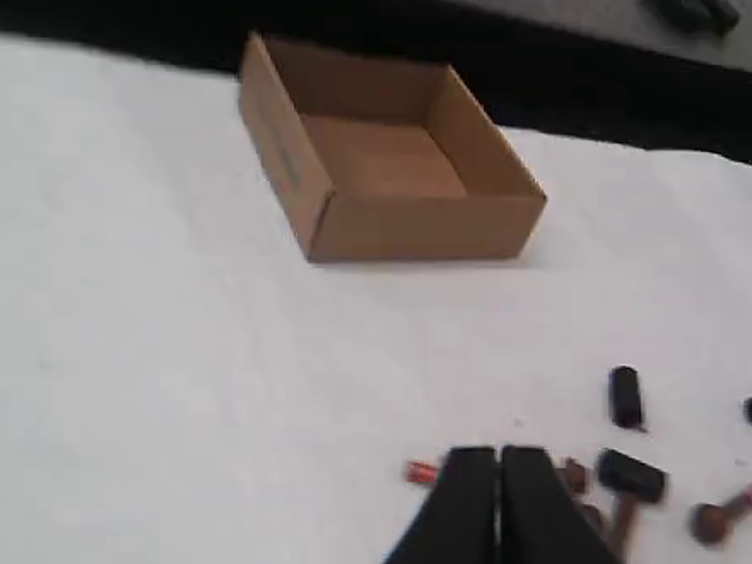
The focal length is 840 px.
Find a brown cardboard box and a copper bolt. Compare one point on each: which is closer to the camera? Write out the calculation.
Brown cardboard box: pixel (388, 164), depth: about 55.6 cm
Copper bolt: pixel (711, 522), depth: about 41.2 cm
Compare the depths: 41.2 < 55.6
Closer to the camera: copper bolt
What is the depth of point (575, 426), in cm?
44.1
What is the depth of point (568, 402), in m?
0.45
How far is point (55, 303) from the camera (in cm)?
37.2
